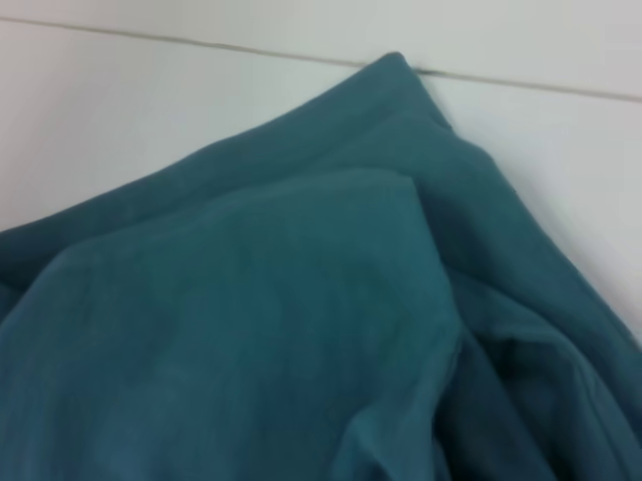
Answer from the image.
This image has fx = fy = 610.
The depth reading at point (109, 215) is 11.6 in.
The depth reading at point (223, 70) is 12.9 in.
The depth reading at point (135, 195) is 11.8 in.
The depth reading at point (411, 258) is 9.9 in.
